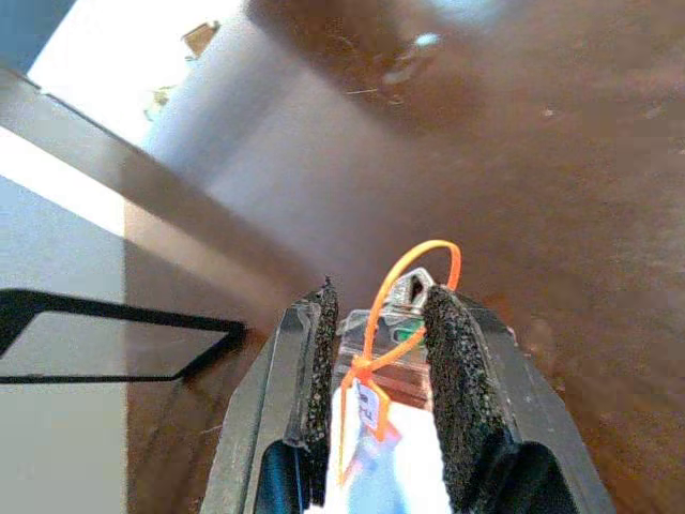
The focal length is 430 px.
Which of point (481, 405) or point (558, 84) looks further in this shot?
point (558, 84)

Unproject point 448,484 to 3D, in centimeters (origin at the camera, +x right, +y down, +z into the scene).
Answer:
(2.1, 4.6, 8.3)

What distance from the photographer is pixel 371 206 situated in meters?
0.194

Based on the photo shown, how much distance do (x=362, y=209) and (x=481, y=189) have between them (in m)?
0.059

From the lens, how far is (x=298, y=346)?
0.081 m

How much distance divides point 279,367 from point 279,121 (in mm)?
268

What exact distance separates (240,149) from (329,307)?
10.93 inches

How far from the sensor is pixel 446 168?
17.2 cm

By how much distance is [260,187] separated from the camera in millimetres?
286

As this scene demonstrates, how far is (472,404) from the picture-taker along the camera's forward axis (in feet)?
0.236

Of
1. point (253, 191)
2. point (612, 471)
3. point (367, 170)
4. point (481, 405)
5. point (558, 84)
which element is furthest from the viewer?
point (253, 191)

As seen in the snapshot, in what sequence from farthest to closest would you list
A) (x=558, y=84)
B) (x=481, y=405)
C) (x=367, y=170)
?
(x=367, y=170) > (x=558, y=84) > (x=481, y=405)

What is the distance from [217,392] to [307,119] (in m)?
0.176

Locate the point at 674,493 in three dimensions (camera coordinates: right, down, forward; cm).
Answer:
(6.5, 4.8, 8.4)

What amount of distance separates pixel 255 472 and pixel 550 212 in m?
0.113

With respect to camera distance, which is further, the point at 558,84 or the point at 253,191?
the point at 253,191

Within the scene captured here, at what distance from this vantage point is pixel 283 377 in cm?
7.4

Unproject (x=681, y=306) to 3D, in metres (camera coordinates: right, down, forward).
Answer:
(0.078, 0.014, 0.098)

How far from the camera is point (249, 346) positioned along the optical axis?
0.685ft

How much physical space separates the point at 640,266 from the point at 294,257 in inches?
5.81

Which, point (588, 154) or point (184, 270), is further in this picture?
point (184, 270)

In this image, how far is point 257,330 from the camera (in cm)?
21.0

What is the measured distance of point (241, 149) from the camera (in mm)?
344
